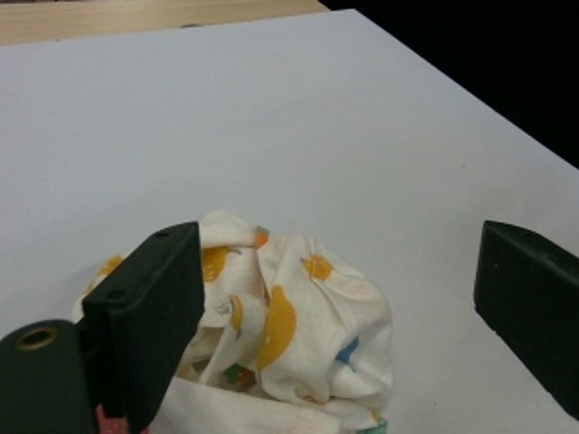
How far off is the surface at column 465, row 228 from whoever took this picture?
31.8 cm
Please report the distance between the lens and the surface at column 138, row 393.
6.9 cm
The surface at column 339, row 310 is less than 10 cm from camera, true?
nope
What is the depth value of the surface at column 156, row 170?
27.4 cm
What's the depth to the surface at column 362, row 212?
30.0 cm
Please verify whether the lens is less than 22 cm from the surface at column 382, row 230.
nope
